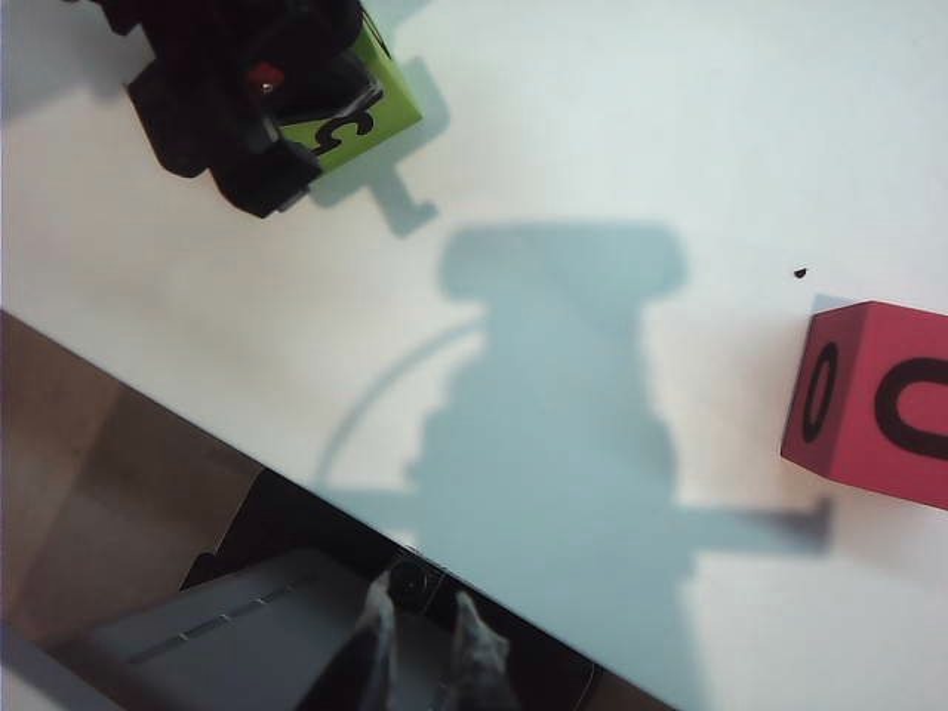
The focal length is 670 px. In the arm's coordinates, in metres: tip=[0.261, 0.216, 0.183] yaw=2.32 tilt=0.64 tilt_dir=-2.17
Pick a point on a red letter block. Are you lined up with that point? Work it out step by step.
Red letter block: at (867, 425)
Where the gripper would land if lowered straight down: (532, 487)
Gap right in the image ≈ 0.095 m
Gap up in the image ≈ 0.027 m
Image right, in the arm's axes = (cos(yaw), sin(yaw)) = (cos(2.32), sin(2.32)) = (-0.681, 0.732)
Image up, in the arm's axes = (-sin(yaw), cos(yaw)) = (-0.732, -0.681)
Move = gap right · image right + gap up · image up = 0.095 · (-0.681, 0.732) + 0.027 · (-0.732, -0.681) = (-0.084, 0.051) m
Target = tip + move = (0.261, 0.216) + (-0.084, 0.051) = (0.177, 0.267) m
Length of the move = √((-0.084)² + 0.051²) = 0.098 m
Lined up (within 0.02 m)? 0.098 ≥ 0.02, so no
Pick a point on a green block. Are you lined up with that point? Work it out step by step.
Green block: at (353, 134)
Where the gripper would land if lowered straight down: (532, 487)
Gap right in the image ≈ -0.064 m
Gap up in the image ≈ 0.126 m
Image right, in the arm's axes = (cos(yaw), sin(yaw)) = (cos(2.32), sin(2.32)) = (-0.681, 0.732)
Image up, in the arm's axes = (-sin(yaw), cos(yaw)) = (-0.732, -0.681)
Move = gap right · image right + gap up · image up = -0.064 · (-0.681, 0.732) + 0.126 · (-0.732, -0.681) = (-0.049, -0.133) m
Target = tip + move = (0.261, 0.216) + (-0.049, -0.133) = (0.212, 0.083) m
Length of the move = √((-0.049)² + (-0.133)²) = 0.142 m
Lined up (within 0.02 m)? 0.142 ≥ 0.02, so no
